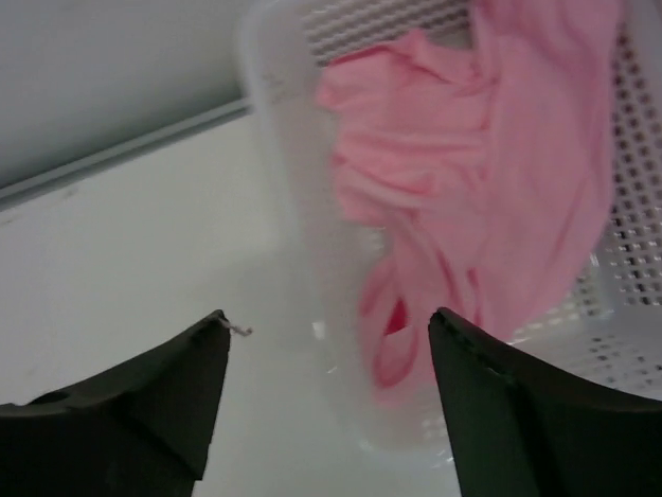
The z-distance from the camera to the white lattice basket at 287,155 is 0.303 m.
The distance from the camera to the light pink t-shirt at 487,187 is 0.316 m.
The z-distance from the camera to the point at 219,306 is 0.404 m.
